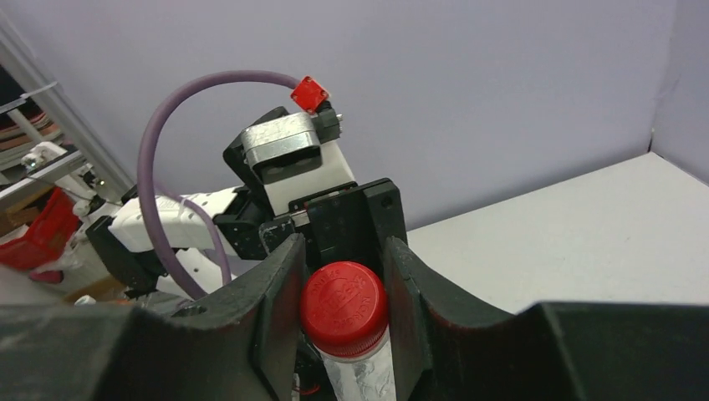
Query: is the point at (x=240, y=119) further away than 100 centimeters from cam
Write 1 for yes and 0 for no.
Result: 0
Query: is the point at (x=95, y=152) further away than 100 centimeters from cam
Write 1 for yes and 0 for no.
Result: 0
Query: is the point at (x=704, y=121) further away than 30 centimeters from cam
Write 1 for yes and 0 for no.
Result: 1
